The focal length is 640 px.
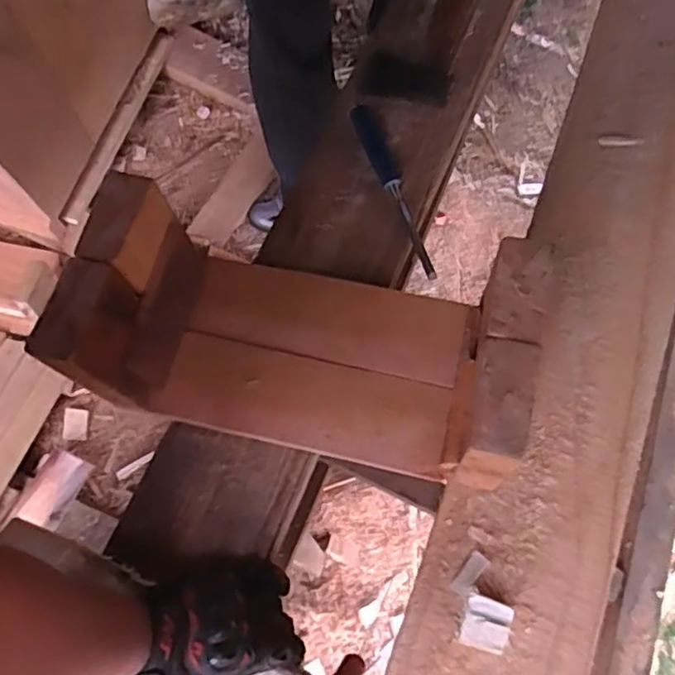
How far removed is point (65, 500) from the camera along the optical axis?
1.218m

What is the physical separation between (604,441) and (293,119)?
86.5 centimetres

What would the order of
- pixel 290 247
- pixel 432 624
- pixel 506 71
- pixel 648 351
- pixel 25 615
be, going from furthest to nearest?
1. pixel 506 71
2. pixel 290 247
3. pixel 648 351
4. pixel 432 624
5. pixel 25 615

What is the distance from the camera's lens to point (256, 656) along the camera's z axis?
1.787 feet

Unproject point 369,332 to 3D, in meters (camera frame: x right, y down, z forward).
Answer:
(0.034, -0.005, 0.676)

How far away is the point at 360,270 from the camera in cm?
72.8

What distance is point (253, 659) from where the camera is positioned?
21.33 inches

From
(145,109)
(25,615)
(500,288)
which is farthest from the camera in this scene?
(145,109)

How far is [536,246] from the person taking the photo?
20.22 inches

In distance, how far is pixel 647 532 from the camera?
0.634 metres

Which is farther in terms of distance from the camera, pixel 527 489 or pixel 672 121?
pixel 672 121

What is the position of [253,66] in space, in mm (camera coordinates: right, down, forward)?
(-148, -477, 1127)

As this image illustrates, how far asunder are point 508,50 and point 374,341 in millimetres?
1331

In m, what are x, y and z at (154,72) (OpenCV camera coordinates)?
(-0.428, -0.619, 1.495)

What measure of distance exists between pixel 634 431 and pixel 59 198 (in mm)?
1154

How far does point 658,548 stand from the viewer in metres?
0.627

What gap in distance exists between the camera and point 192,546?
62.2 centimetres

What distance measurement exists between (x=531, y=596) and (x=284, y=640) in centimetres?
22.9

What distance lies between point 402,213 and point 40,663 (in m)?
0.543

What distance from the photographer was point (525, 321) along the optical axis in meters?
0.491

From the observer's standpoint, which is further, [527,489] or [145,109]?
[145,109]

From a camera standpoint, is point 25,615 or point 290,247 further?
point 290,247

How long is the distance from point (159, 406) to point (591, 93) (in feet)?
2.030
